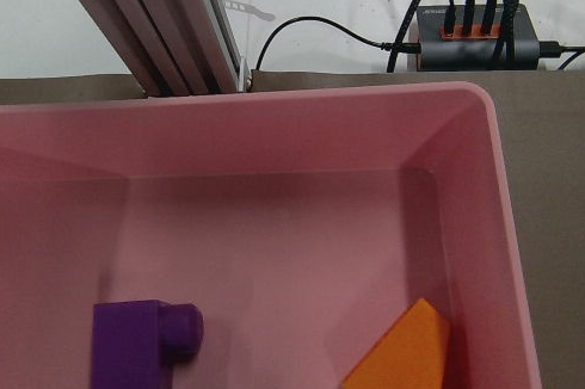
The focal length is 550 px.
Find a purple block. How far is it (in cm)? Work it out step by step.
Position in the image: (141, 338)
Opposite edges: (92, 356), (192, 356)
Apparent size = 192 - 92 = 100 px
Real size: about 5.8 cm
Depth = focal length * real size / apparent size = 550 * 5.8 / 100 = 31.9 cm
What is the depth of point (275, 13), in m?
0.536
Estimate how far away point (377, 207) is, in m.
0.343
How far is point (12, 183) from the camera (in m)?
0.383
